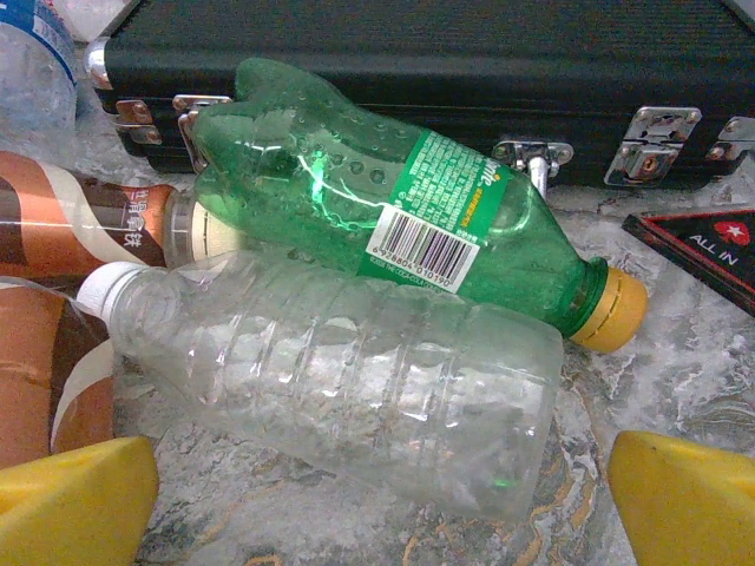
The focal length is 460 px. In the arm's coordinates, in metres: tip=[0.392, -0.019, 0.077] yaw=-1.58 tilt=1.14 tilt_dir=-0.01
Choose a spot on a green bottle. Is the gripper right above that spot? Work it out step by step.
Green bottle: pixel (355, 201)
Spot straight below the gripper: (384, 526)
Gap right in the picture ≈ -0.008 m
Gap up in the picture ≈ 0.078 m
Picture right, in the arm's axes = (cos(yaw), sin(yaw)) = (cos(-1.58), sin(-1.58)) = (-0.009, -1.000)
Picture up, in the arm's axes = (-sin(yaw), cos(yaw)) = (1.000, -0.009)
Move = gap right · picture right + gap up · picture up = -0.008 · (-0.009, -1.000) + 0.078 · (1.000, -0.009) = (0.078, 0.007) m
Goal = tip + move = (0.392, -0.019) + (0.078, 0.007) = (0.470, -0.012) m
Distance to move = √(0.078² + 0.007²) = 0.078 m
Lined up (within 0.02 m)? 0.078 ≥ 0.02, so no
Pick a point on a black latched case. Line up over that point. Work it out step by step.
Black latched case: pixel (472, 60)
Spot straight below the gripper: (384, 526)
Gap right in the picture ≈ 0.039 m
Gap up in the picture ≈ 0.154 m
Picture right, in the arm's axes = (cos(yaw), sin(yaw)) = (cos(-1.58), sin(-1.58)) = (-0.009, -1.000)
Picture up, in the arm's axes = (-sin(yaw), cos(yaw)) = (1.000, -0.009)
Move = gap right · picture right + gap up · picture up = 0.039 · (-0.009, -1.000) + 0.154 · (1.000, -0.009) = (0.154, -0.040) m
Goal = tip + move = (0.392, -0.019) + (0.154, -0.040) = (0.546, -0.059) m
Distance to move = √(0.154² + (-0.040)²) = 0.159 m
Already lined up (within 0.02 m)? 0.159 ≥ 0.02, so no
